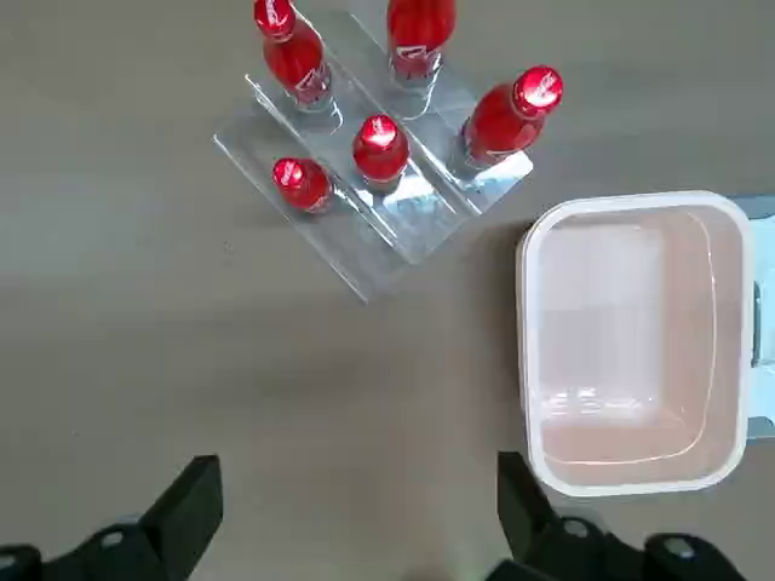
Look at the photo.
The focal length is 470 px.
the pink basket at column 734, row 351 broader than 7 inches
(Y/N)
Y
